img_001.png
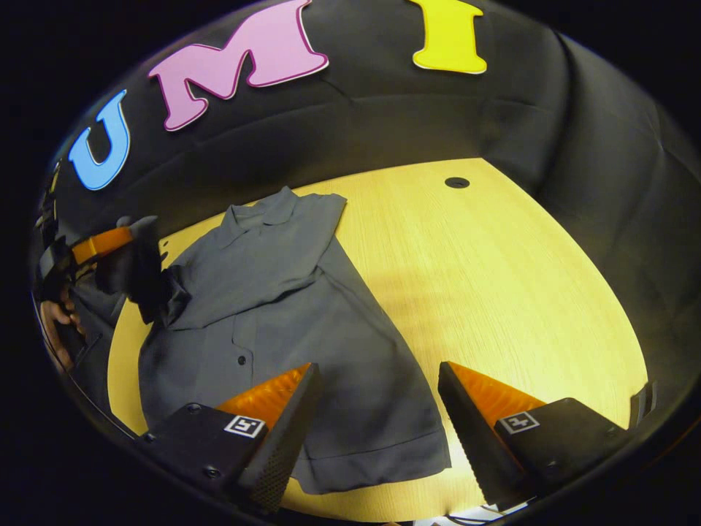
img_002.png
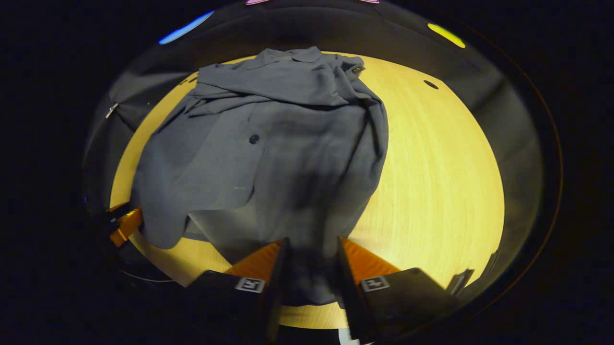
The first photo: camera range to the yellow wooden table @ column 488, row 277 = 26.8 cm
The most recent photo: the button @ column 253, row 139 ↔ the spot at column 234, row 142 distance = 2.9 cm
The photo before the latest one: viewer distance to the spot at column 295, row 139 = 43.1 cm
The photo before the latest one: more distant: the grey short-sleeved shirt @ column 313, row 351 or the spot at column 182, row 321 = The spot at column 182, row 321
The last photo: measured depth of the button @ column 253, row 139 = 19.3 cm
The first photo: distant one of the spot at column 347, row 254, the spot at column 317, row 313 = The spot at column 347, row 254
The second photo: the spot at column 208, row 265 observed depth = 13.9 cm
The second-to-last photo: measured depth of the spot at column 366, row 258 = 34.4 cm
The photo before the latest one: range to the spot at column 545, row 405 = 5.3 cm
